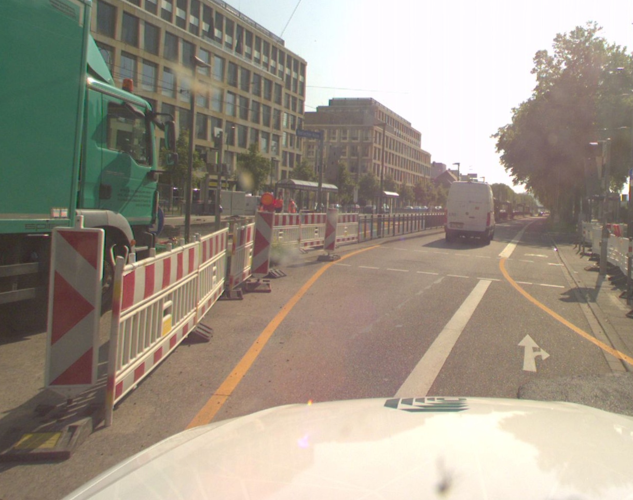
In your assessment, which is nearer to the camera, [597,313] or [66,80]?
[66,80]

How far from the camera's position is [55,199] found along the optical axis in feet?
18.9

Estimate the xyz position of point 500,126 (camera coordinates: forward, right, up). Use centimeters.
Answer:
(4451, 1756, 1151)

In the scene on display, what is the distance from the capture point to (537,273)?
11.5 meters

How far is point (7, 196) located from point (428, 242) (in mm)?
16510

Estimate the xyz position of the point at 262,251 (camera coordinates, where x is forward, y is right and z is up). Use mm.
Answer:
(8727, -783, -13)

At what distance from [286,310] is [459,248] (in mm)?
12268

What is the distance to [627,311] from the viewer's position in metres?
6.95

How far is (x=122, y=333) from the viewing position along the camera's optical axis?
4.02 meters

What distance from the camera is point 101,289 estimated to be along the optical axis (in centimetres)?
385

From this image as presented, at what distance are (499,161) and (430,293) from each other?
44701 mm

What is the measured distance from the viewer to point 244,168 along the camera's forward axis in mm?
58798

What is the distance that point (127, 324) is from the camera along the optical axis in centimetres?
403

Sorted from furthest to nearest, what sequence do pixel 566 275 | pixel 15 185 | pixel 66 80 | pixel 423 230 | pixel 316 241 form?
pixel 423 230 → pixel 316 241 → pixel 566 275 → pixel 66 80 → pixel 15 185

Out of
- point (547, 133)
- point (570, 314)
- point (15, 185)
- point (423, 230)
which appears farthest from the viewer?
point (547, 133)

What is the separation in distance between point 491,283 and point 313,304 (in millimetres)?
4164

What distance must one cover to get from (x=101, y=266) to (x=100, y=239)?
0.19 meters

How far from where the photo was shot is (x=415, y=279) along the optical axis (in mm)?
9855

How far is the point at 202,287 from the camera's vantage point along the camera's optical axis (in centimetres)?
619

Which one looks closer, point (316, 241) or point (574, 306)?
point (574, 306)

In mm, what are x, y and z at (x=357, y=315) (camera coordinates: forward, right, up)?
(6962, 621, -868)

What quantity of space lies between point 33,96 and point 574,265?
13314 mm

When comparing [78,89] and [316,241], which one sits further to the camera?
[316,241]
